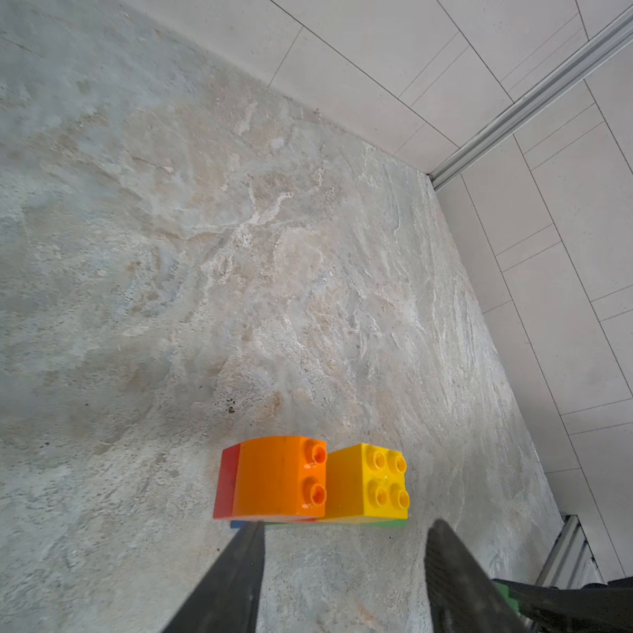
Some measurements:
Is the orange brick at column 279, row 476 left or right of the robot hand?
left
how much further forward from the jaw tips to the yellow brick at column 367, row 482
2.3 in
Does the yellow brick at column 367, row 482 sit on the left-hand side of the gripper in this picture? (Y/N)
N
Along the line the hand is pointing, how far ahead of the fingertips does the orange brick at column 279, row 476 lie?
1.9 in
